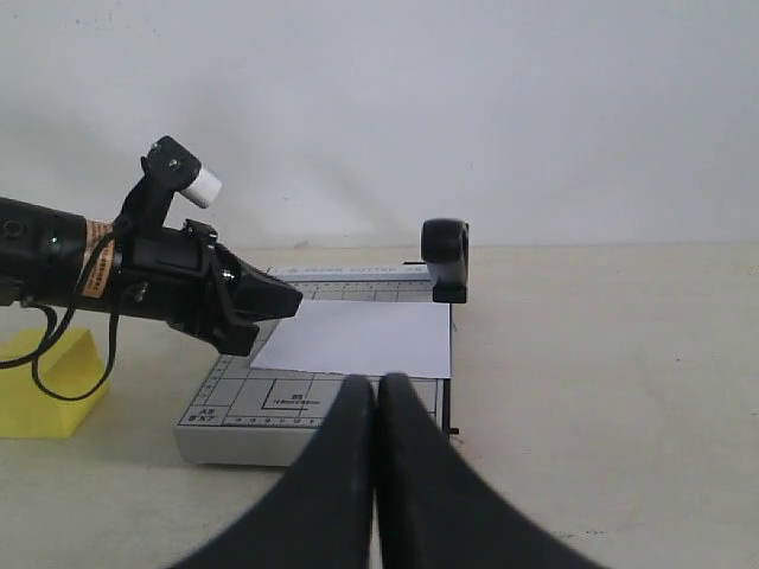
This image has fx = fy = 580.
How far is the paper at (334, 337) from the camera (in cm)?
46.9
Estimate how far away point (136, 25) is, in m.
0.634
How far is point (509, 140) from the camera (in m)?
0.632
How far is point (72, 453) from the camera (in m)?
0.426
